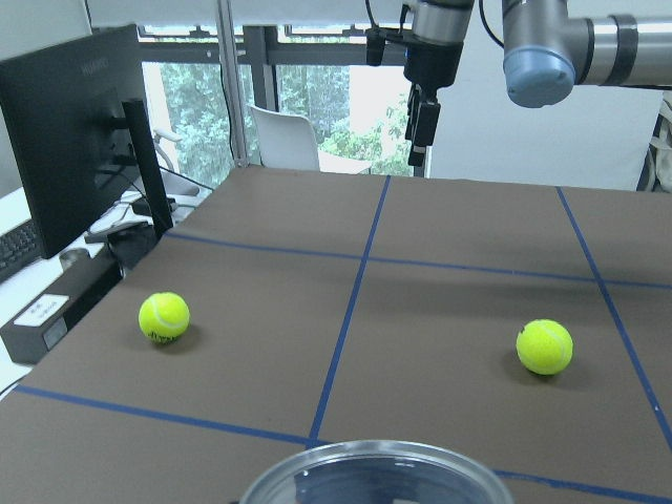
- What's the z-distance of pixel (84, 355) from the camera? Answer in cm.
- 67.9 cm or so.
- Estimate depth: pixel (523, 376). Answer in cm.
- About 64.0 cm from the camera.
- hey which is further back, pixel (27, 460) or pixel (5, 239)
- Pixel (5, 239), it's more distant.
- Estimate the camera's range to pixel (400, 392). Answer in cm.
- Roughly 61.8 cm.
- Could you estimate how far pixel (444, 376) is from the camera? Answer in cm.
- Maybe 64.0 cm.
